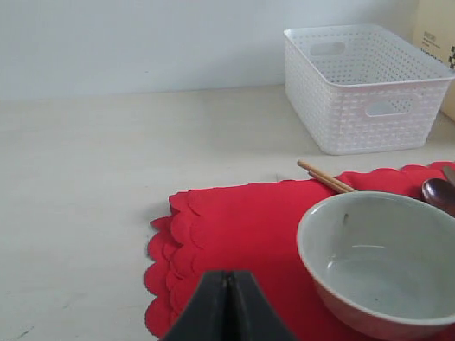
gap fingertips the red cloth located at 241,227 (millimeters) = 271
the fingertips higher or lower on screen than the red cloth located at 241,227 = lower
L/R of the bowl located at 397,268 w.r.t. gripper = right
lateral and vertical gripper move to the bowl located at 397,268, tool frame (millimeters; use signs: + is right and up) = 137, -111
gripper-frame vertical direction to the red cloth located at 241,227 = down
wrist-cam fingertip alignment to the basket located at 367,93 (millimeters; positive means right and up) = 147, 8
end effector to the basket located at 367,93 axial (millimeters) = 357
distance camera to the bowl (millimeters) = 347
